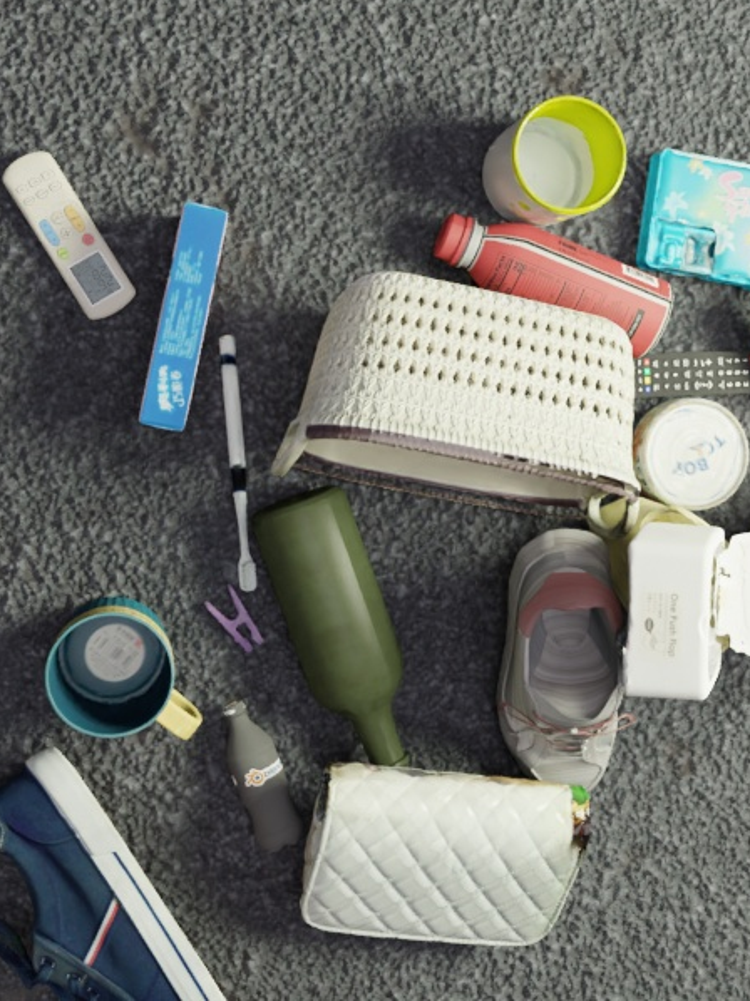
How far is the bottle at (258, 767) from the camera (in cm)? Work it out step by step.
Endpoints: (234, 701), (283, 849)
Physical size ≈ 11.3 cm
Size in the image = √((283 - 234)² + (849 - 701)²) = 156 px
Focal length ≈ 1540 px
Distance from the camera = focal length · physical size / size in the image = 1540 · 11.3 / 156 = 111.6 cm
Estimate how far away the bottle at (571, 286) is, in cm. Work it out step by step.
Endpoints: (440, 226), (665, 325)
Physical size ≈ 18.1 cm
Size in the image = √((665 - 440)² + (325 - 226)²) = 246 px
Distance from the camera = focal length · physical size / size in the image = 1540 · 18.1 / 246 = 113.3 cm
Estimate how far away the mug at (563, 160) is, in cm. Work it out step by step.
Endpoints: (483, 160), (626, 160)
Physical size ≈ 10.4 cm
Size in the image = 626 - 483 = 143 px
Distance from the camera = focal length · physical size / size in the image = 1540 · 10.4 / 143 = 112.0 cm
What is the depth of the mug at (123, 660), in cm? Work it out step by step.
Endpoints: (52, 709), (199, 710)
Physical size ≈ 10.1 cm
Size in the image = √((199 - 52)² + (710 - 709)²) = 147 px
Distance from the camera = focal length · physical size / size in the image = 1540 · 10.1 / 147 = 105.8 cm
